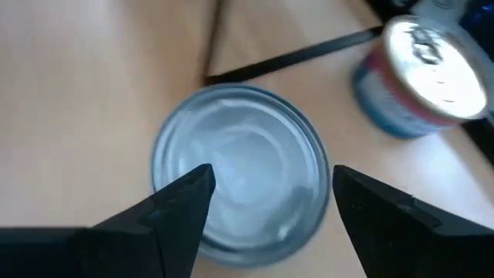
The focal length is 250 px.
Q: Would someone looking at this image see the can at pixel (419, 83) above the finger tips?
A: Yes.
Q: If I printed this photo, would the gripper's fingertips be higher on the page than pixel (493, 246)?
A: Yes.
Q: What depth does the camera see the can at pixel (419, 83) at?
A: 16 cm.
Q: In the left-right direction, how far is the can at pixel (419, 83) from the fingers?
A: 10 cm right.
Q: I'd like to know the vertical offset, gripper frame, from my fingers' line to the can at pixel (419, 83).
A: 3 cm up.
